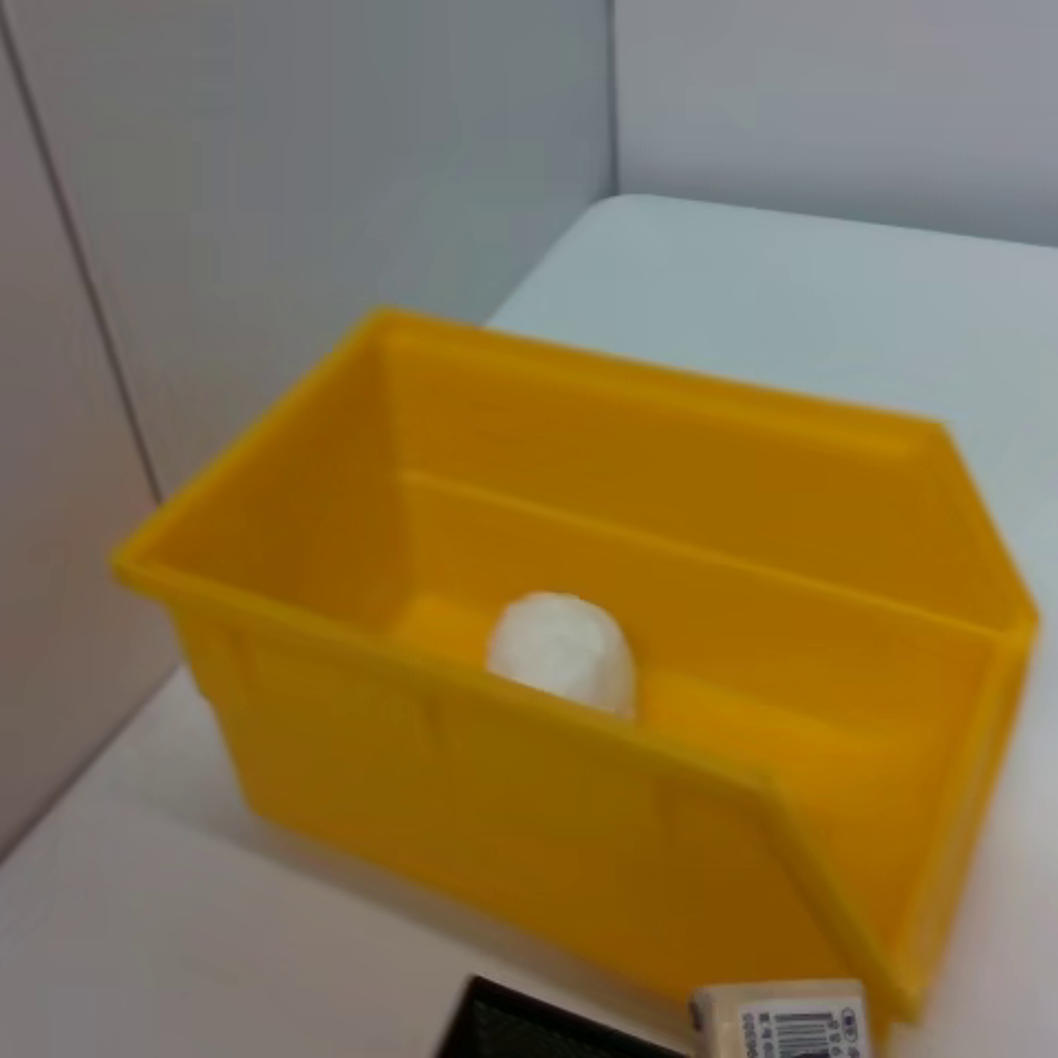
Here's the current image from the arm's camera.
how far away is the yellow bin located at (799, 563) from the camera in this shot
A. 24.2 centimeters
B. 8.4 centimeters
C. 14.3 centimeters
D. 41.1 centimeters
D
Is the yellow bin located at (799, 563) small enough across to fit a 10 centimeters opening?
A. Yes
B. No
B
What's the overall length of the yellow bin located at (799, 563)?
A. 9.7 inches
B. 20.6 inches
A
